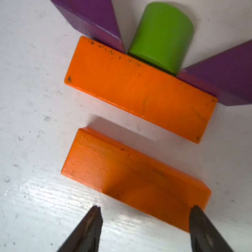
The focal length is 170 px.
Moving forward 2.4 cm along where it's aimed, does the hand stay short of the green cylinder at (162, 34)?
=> yep
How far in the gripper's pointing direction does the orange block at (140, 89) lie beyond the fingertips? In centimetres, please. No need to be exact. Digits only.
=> 3
